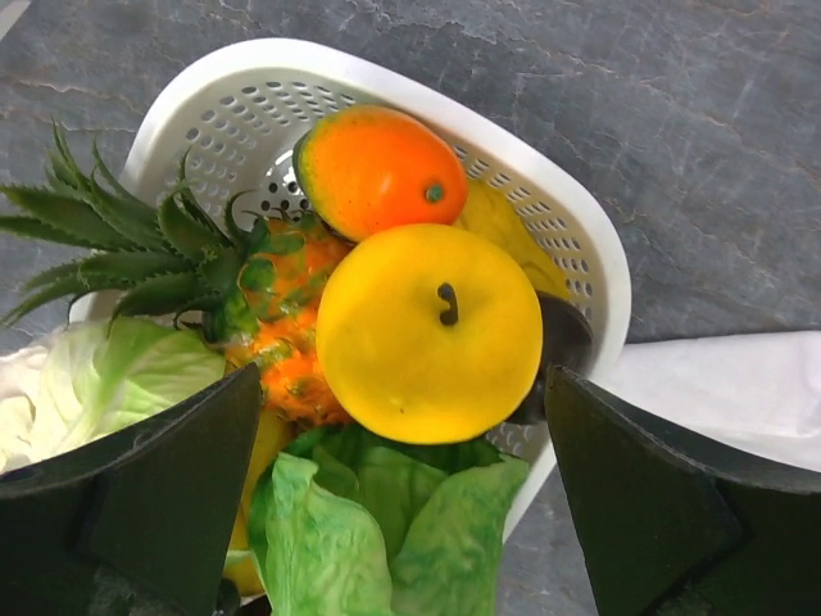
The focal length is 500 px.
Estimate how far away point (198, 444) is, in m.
0.105
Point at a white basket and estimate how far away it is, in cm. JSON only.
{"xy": [240, 105], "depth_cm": 23.4}
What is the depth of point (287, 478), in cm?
20.3
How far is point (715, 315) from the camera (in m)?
0.307
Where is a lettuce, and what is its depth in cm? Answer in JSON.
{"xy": [368, 525], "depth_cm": 17.4}
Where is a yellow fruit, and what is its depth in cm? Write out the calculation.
Location: (429, 324)
Opposite edges: (317, 334), (541, 334)
Apparent size = 541 - 317 = 224 px
Physical size ≈ 7.4 cm
Depth = focal length × physical size / apparent size = 500 × 7.4 / 224 = 16.5 cm
